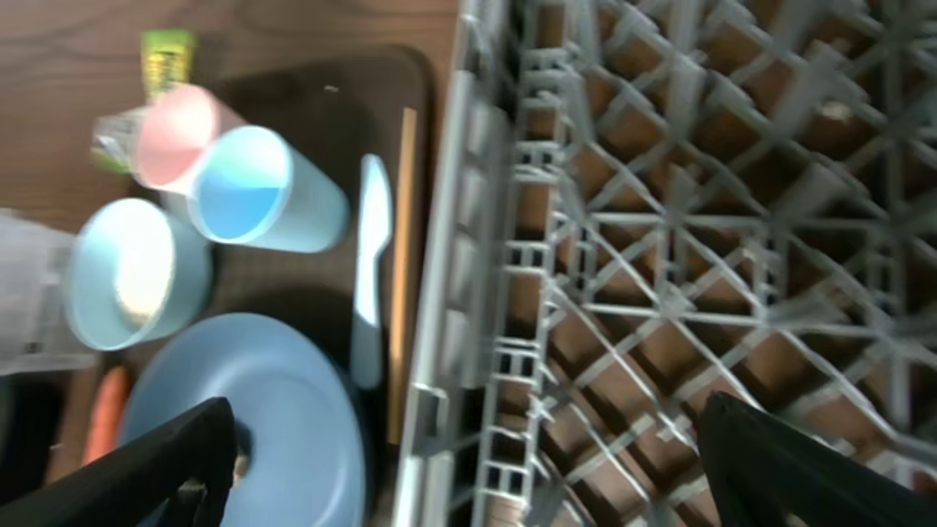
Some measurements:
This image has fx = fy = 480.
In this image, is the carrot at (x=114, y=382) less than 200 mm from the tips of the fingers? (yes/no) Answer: No.
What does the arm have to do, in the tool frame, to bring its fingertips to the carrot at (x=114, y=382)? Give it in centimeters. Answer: 29.5 cm to the left; 18.6 cm down; 24.3 cm forward.
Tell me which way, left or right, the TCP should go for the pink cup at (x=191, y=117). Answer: Left.
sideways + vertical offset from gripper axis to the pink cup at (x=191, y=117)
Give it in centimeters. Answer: 19.6 cm to the left; 2.5 cm up.
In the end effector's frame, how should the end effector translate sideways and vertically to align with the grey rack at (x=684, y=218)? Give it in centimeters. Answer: 12.6 cm to the right; 2.0 cm down.
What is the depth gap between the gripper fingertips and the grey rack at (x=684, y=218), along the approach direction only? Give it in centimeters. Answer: 18.8 cm.
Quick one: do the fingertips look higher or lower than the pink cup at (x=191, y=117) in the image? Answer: Lower.
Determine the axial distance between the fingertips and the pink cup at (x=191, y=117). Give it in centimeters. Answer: 27.4 cm.
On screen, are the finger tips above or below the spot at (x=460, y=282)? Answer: Below.
